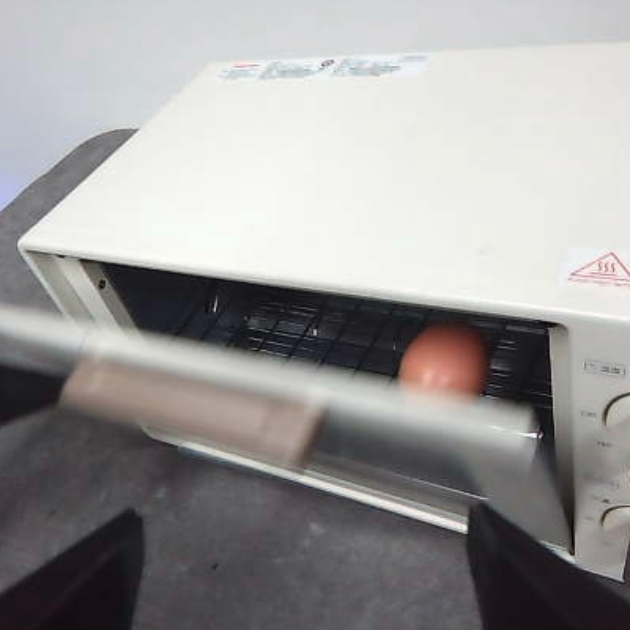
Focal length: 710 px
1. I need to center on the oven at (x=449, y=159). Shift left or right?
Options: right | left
right
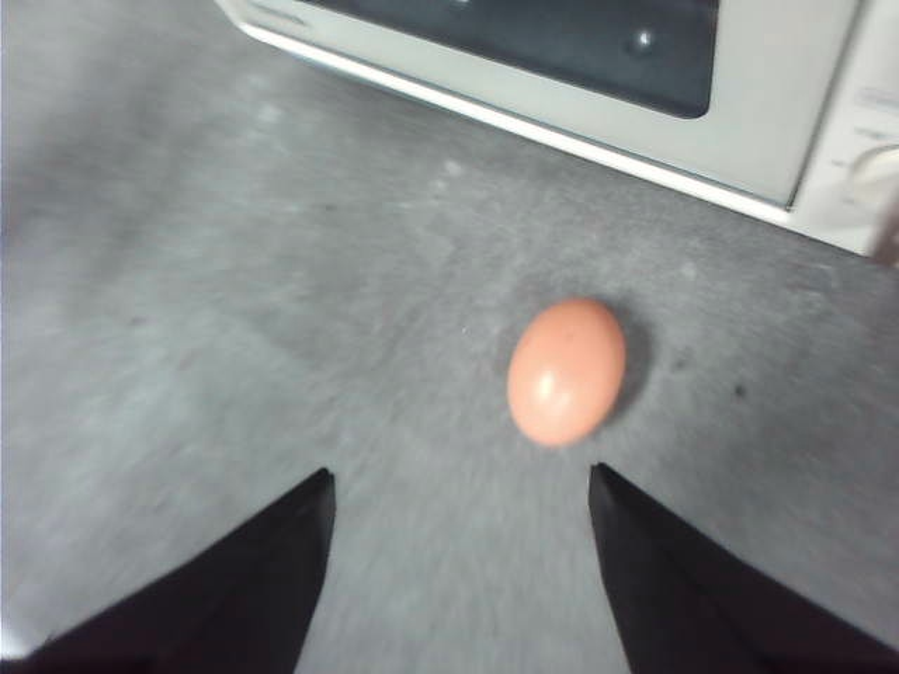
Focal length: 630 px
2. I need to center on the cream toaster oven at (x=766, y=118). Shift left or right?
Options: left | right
right
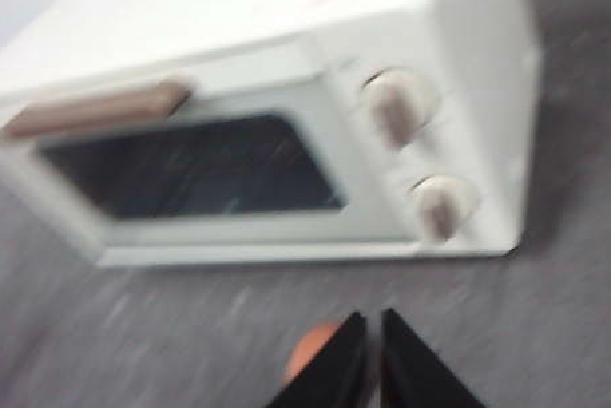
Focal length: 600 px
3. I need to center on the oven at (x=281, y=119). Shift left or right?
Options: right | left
left
